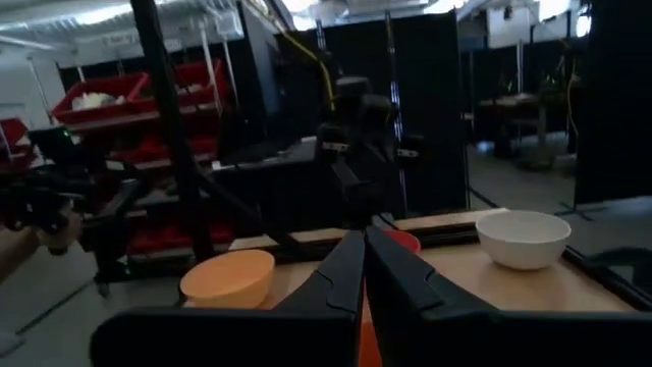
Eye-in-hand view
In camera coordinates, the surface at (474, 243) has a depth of 0.703 m.
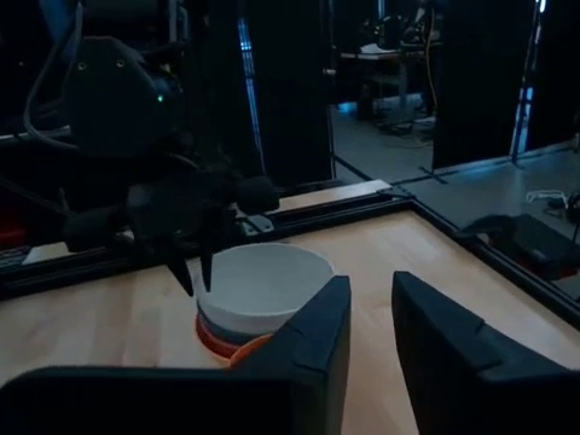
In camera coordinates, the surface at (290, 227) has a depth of 0.720 m.
